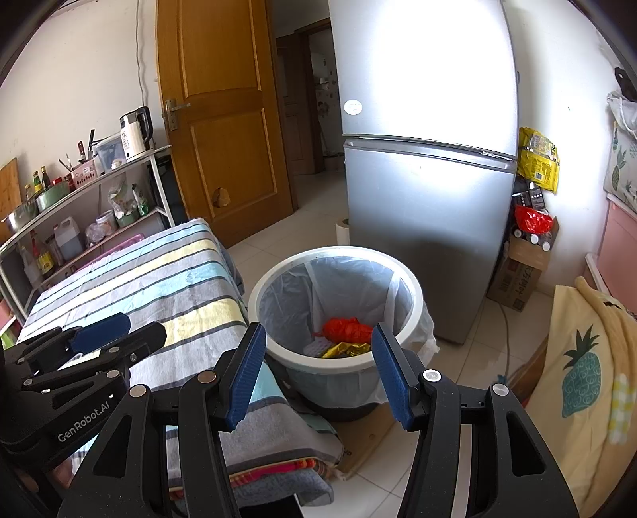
**Estimate the distance between the camera and the spot at pixel (477, 229).**
Approx. 492 mm.

**The spot at pixel (268, 149) or the spot at pixel (139, 184): which one is nearer the camera?**
The spot at pixel (139, 184).

**What depth would a depth sensor at the camera report for the spot at pixel (155, 315)?**
Approx. 262 mm.

**Give me the depth of the spot at pixel (243, 136).**
Approx. 1294 mm.

**Tell me the distance from the viewpoint to the spot at pixel (404, 395).**
Approx. 70 mm.

**How much distance lies between the spot at pixel (268, 149) and the spot at pixel (302, 369), point to point?**
Approx. 1533 mm.

